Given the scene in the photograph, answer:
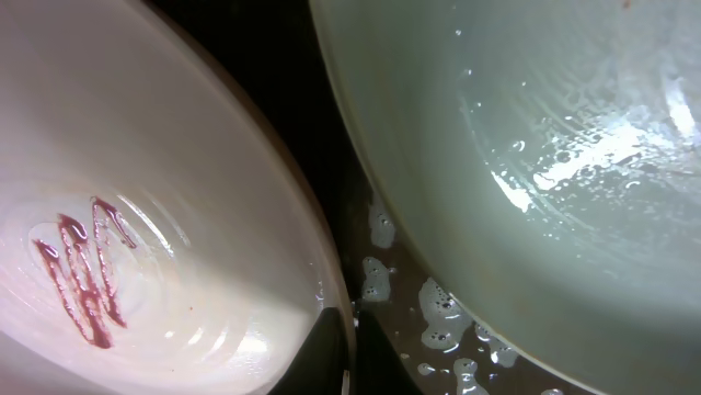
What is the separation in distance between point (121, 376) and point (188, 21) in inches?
5.38

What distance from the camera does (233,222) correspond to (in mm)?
90

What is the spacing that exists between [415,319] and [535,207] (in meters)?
0.045

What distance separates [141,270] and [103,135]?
0.042 metres

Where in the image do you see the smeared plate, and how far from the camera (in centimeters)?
(121, 263), 10.6 centimeters

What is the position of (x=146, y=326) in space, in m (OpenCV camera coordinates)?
(-0.067, 0.044, 0.118)

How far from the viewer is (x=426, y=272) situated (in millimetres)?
90

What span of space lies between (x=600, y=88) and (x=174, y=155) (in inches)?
3.50

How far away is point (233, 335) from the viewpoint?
0.362ft

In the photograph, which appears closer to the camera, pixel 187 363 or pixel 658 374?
pixel 658 374

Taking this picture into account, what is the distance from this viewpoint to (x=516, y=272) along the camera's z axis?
0.274 feet

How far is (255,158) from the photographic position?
80mm

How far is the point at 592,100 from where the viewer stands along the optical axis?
0.063 meters

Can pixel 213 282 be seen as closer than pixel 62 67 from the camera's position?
No

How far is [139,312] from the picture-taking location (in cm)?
11.5

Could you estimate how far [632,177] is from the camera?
0.227 feet

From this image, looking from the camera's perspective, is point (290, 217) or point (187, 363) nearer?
point (290, 217)

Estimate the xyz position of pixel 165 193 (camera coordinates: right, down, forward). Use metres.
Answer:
(-0.046, -0.001, 0.091)
